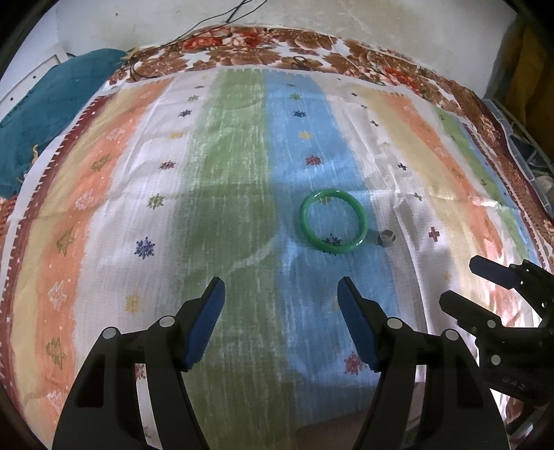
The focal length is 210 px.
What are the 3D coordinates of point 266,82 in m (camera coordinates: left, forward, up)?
(0.030, 0.368, 0.303)

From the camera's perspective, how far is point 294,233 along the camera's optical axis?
0.210 m

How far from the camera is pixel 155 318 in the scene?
14.6cm

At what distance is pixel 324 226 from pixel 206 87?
1.201ft

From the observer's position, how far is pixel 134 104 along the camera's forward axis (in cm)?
31.2

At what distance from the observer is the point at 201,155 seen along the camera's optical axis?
0.815ft

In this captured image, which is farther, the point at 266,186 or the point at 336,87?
the point at 336,87

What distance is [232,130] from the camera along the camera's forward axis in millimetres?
277

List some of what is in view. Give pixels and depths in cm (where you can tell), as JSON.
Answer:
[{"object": "green bangle", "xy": [333, 220]}, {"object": "teal cushion", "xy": [52, 114]}, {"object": "floral blanket", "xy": [277, 52], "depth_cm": 47.9}, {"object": "striped cloth", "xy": [235, 180], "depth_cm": 23.4}, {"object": "small silver ring", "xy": [386, 237]}]

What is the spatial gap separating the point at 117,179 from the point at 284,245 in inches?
9.16

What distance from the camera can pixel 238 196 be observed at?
0.733 ft

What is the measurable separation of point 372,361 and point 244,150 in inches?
10.26

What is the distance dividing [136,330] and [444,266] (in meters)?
0.330

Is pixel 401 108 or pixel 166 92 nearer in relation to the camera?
pixel 166 92

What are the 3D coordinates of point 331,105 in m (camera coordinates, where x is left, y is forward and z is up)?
(-0.095, 0.344, 0.230)

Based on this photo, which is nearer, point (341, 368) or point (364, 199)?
point (341, 368)

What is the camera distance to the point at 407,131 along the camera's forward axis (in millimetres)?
346

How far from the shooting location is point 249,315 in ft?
0.540
